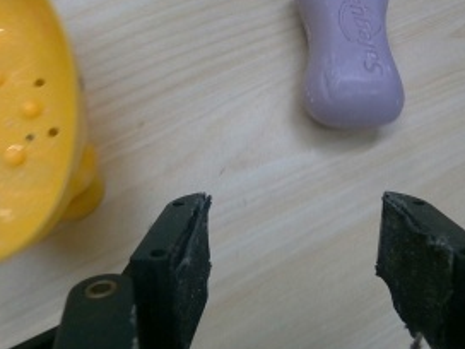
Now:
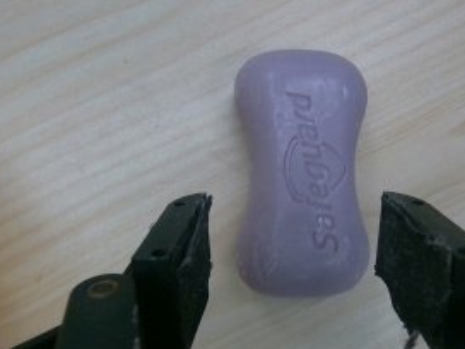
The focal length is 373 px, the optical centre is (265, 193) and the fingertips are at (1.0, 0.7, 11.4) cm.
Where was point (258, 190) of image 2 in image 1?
[317, 42]
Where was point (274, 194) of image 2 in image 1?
[330, 40]
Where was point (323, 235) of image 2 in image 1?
[371, 63]
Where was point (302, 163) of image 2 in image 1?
[351, 17]
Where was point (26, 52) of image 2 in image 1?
out of view
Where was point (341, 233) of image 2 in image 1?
[384, 63]
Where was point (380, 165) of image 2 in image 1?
[401, 55]
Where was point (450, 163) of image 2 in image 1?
[452, 56]
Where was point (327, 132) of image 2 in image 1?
[366, 0]
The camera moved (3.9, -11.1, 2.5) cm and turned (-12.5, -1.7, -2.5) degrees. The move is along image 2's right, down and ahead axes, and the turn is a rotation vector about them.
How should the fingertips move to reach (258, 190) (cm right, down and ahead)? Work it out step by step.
Same point in image 1: (317, 42)
Lens distortion: small
Corrected for the turn = (317, 42) rotated by (12.5, 1.7, 2.5) degrees = (345, -62)
Disparity in y = -62 - 190 = -252 px
Pixels from centre = -62 - 193 = -255 px
Depth = (focal length * move down - pixels from centre * move ahead) / disparity = (373 * (-11.1) - (-255) * 2.5) / (-252) = (-4140.3 - (-637.5)) / (-252) = -3502.8 / (-252) = 13.9 cm
Right of the camera = (x - centre x) * depth / focal length = (258 - 265) * 13.9 / 373 = -0.3 cm
Down from the camera = (y - centre y) * depth / focal length = (190 - 193) * 13.9 / 373 = -0.1 cm
From the fingertips = (right, down, depth) - fingertips = (-0.3, -0.1, 13.9) - (1.0, 0.7, 11.4) = (-1.3, -0.8, 2.5) cm
Is that point where the fingertips would close? no
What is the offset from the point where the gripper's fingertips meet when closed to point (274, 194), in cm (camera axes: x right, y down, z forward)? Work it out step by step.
Same point in image 1: (330, 40)
Lens distortion: small
Corrected for the turn = (330, 40) rotated by (12.5, 1.7, 2.5) degrees = (360, -64)
Disparity in y = -64 - 194 = -258 px
Pixels from centre = -64 - 193 = -257 px
Depth = (focal length * move down - pixels from centre * move ahead) / disparity = (373 * (-11.1) - (-257) * 2.5) / (-258) = (-4140.3 - (-642.5)) / (-258) = -3497.8 / (-258) = 13.6 cm
Right of the camera = (x - centre x) * depth / focal length = (274 - 265) * 13.6 / 373 = 0.3 cm
Down from the camera = (y - centre y) * depth / focal length = (194 - 193) * 13.6 / 373 = 0.0 cm
From the fingertips = (right, down, depth) - fingertips = (0.3, 0.0, 13.6) - (1.0, 0.7, 11.4) = (-0.7, -0.7, 2.2) cm
Is that point where the fingertips would close? no
